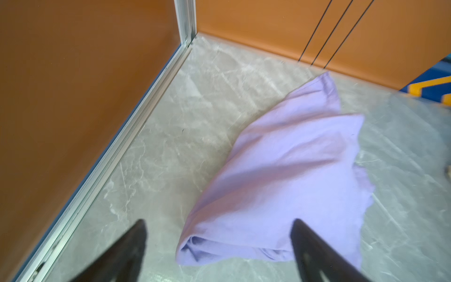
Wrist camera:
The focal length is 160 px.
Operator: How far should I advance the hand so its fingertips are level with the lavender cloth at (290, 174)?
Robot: About 12.3 centimetres along the axis.
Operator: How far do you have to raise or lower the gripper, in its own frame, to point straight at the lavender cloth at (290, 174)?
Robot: You'd move 6.1 centimetres down.
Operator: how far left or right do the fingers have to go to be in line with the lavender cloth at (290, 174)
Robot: Just about 10.5 centimetres to the right.
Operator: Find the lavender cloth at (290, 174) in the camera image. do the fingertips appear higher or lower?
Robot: The fingertips are lower in the camera image.
